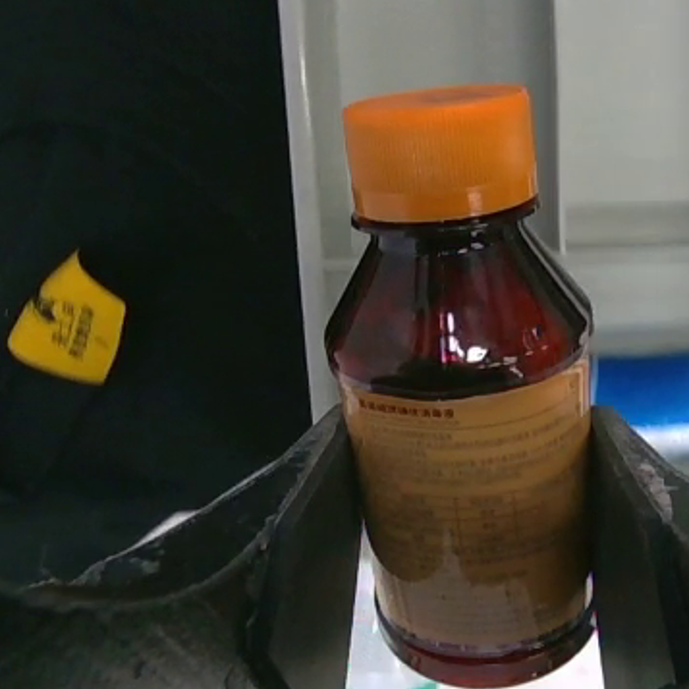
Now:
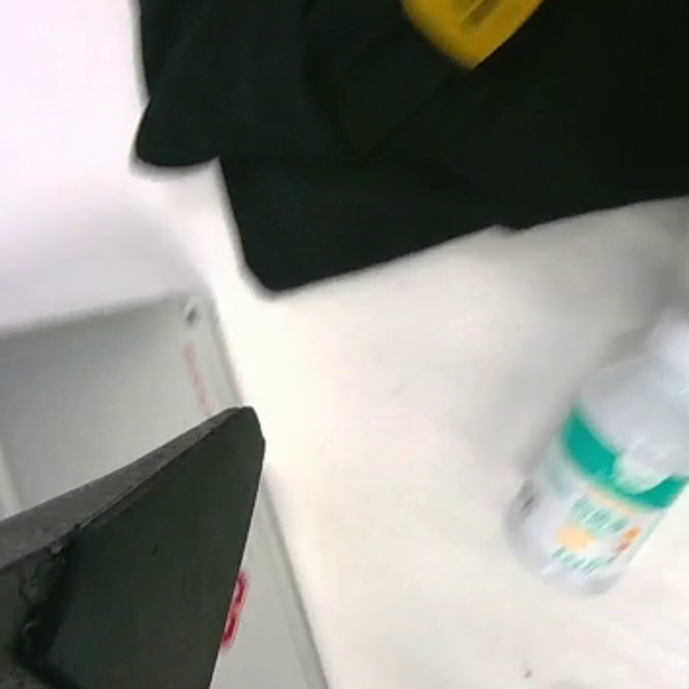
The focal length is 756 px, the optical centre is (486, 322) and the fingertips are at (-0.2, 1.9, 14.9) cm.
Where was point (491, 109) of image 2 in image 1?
[140, 403]
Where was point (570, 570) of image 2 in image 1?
out of view
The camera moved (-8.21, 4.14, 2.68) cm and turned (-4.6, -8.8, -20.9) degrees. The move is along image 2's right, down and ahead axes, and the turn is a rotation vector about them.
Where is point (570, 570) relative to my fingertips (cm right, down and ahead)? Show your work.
Same point in image 1: out of view, so can't triangulate
Estimated depth ~ 24.7 cm
Right of the camera = (x - centre x) * depth / focal length = (570 - 486) * 24.7 / 756 = 2.7 cm
Down from the camera = (y - centre y) * depth / focal length = (570 - 322) * 24.7 / 756 = 8.1 cm
Offset = (right, down, depth) - fingertips = (2.7, 8.1, 24.7) - (-0.2, 1.9, 14.9) = (2.9, 6.2, 9.8) cm
Is that point where the fingertips would close? no
